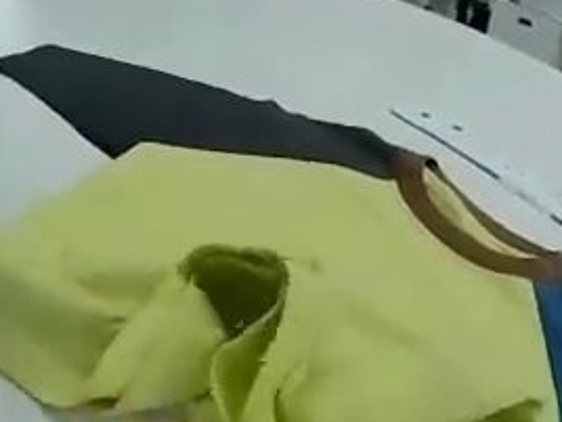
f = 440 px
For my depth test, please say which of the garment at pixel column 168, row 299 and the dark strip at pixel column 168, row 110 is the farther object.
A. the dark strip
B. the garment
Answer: A
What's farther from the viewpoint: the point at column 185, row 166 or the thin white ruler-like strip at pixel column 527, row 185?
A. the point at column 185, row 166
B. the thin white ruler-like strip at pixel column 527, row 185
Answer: B
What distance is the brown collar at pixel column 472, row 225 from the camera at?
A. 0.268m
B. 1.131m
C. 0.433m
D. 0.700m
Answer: A
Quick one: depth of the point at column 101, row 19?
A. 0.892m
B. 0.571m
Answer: B
